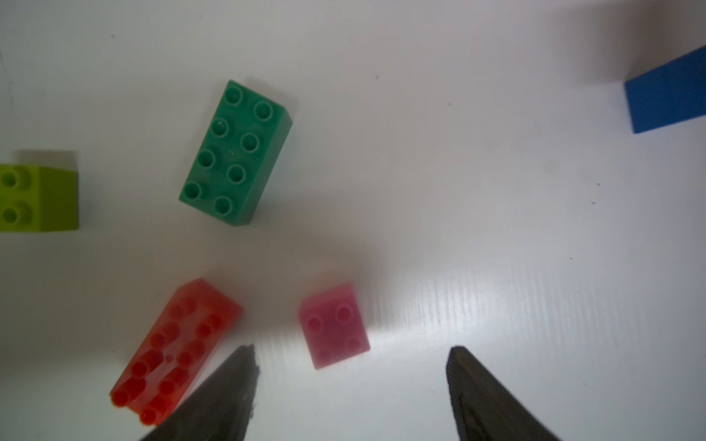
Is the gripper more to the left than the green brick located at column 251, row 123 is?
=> no
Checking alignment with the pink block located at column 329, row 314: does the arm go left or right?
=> left
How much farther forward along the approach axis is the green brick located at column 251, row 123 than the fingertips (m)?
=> 0.069 meters
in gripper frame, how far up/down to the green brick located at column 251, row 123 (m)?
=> 0.072 meters up
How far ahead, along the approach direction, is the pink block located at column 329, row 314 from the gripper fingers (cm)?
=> 3.3 centimeters
